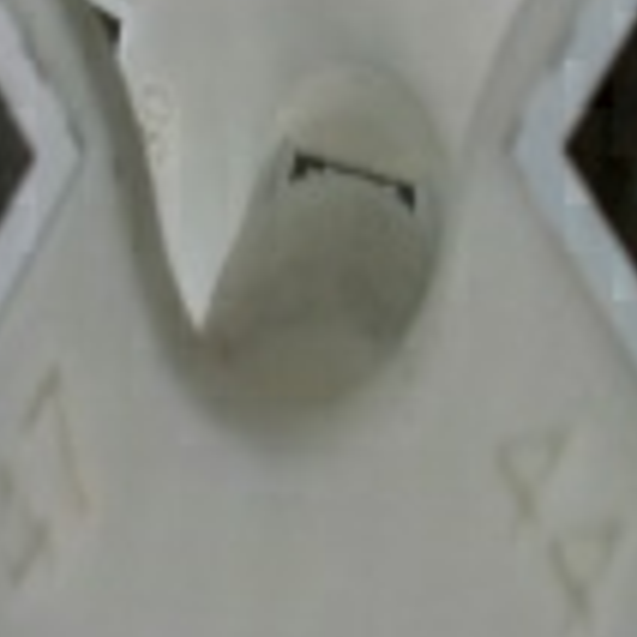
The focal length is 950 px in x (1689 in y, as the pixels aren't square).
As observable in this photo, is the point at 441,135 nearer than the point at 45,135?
No

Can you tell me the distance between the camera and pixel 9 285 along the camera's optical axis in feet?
0.22

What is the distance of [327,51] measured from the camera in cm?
19.0

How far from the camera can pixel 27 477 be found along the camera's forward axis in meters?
0.07

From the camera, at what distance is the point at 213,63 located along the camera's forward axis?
192mm

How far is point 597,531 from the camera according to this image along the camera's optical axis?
0.229 ft

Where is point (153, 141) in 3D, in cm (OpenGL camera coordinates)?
(-3.4, 2.1, -19.5)

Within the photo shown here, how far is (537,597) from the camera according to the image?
0.232ft

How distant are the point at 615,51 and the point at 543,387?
1.4 cm

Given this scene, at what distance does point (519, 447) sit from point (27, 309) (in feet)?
0.12

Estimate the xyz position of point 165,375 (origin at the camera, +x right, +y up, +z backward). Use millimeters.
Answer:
(-11, -2, -68)

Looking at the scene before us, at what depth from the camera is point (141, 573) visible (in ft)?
0.23

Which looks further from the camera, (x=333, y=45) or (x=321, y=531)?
(x=333, y=45)

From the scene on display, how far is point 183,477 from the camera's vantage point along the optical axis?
0.07 metres

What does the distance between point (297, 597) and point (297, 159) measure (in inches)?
3.43

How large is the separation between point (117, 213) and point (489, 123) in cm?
2.6

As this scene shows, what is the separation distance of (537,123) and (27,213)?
0.117 feet

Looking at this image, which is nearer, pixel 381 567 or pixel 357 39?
pixel 381 567

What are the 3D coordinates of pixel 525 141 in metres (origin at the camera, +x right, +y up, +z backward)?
(0.014, 0.007, -0.065)

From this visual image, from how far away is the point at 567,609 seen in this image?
71 mm
